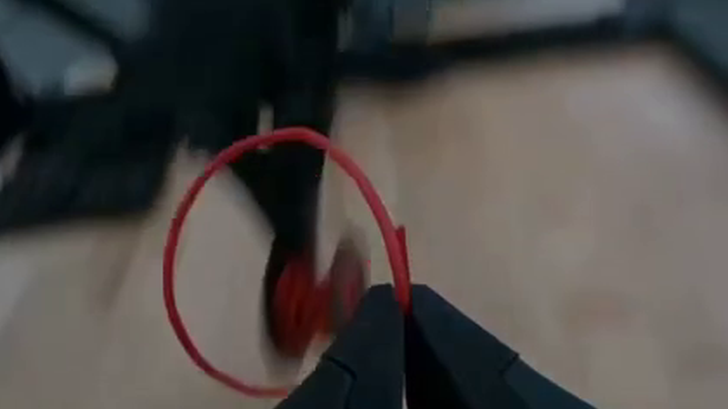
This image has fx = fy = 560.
Kindly provide the distance between the point at (259, 252) and the point at (526, 370). Measure in cm. Leave out the unit.
37.3

What distance separates the point at (576, 149) from the camera in cm? Leave out the unit.
48.2

I need the actual distance from the point at (675, 352) to the point at (593, 172), not the on-screen one. Measure in cm. Leave out the unit.
17.3

Where along the depth axis is the point at (302, 255), counting from the camera in cm? Leave out the unit.
27.0

At what distance from the camera does the point at (682, 52) appear in cm? Leave out the unit.
57.8

